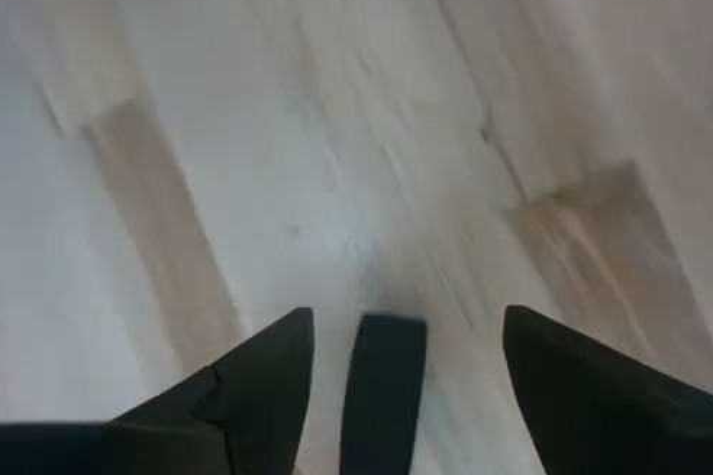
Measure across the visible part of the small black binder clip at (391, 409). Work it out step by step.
True size ≈ 2.3 cm
Edges: (344, 402), (418, 413)
Size in pixels = √((418 - 344)² + (413 - 402)²) = 75 px
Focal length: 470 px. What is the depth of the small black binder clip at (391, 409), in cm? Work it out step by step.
Distance from the camera = focal length · true size / size in pixels = 470 · 2.3 / 75 = 14.4 cm
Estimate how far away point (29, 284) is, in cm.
17.1
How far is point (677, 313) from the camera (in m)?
0.134
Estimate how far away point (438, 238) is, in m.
0.145
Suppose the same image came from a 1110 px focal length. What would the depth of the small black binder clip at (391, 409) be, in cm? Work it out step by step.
Distance from the camera = focal length · true size / size in pixels = 1110 · 2.3 / 75 = 34.0 cm
